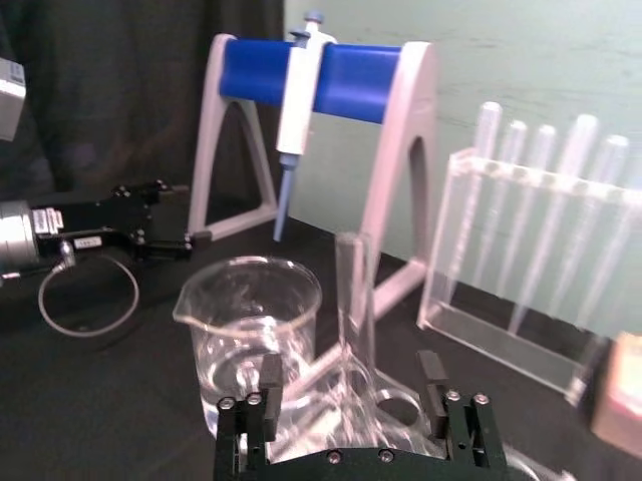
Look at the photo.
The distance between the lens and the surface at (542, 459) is 12 inches.
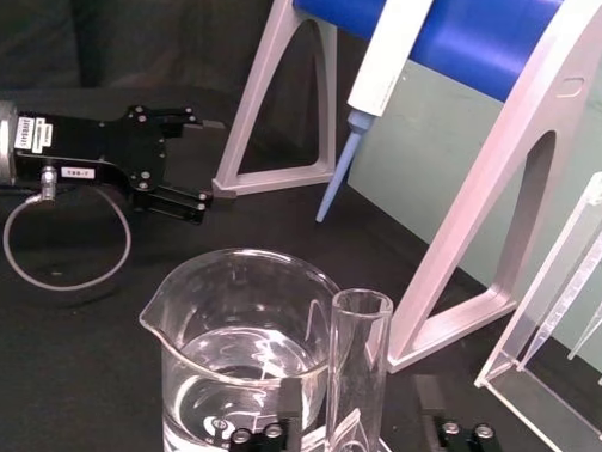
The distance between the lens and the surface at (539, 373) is 15 inches.
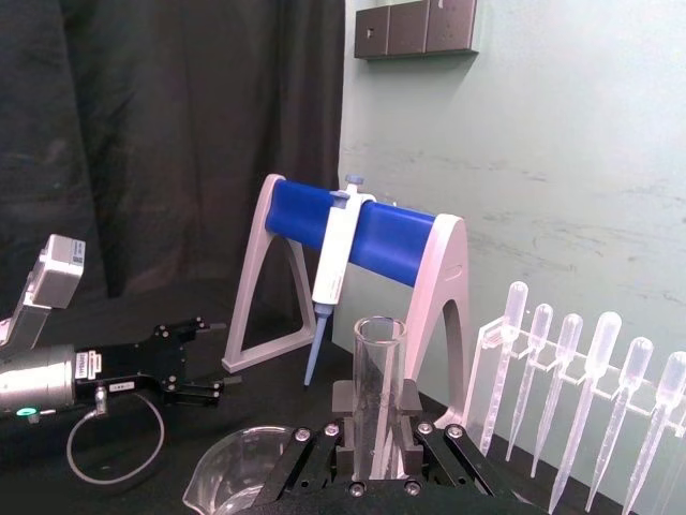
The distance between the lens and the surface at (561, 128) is 26 inches.
